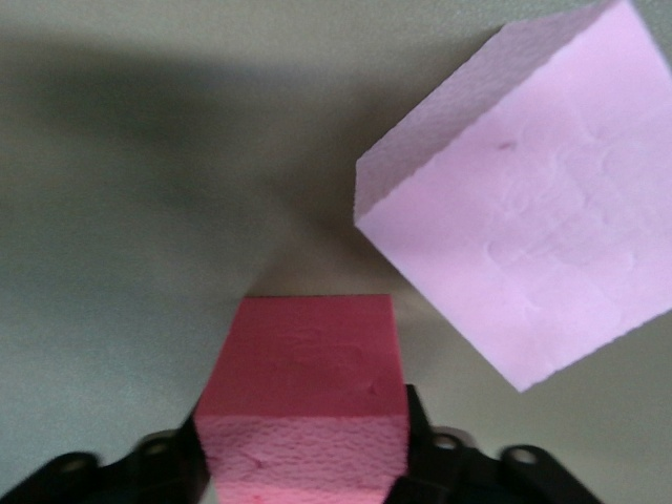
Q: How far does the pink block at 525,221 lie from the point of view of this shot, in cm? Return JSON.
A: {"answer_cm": 8.0}
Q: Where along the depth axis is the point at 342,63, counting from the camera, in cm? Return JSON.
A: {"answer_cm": 12.2}
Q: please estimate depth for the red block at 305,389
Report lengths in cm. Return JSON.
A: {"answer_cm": 11.7}
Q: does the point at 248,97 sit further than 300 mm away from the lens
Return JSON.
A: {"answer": false}
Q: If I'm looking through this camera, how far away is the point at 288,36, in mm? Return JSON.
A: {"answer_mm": 119}
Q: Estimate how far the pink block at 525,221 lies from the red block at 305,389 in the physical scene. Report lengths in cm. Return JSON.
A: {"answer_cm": 7.5}
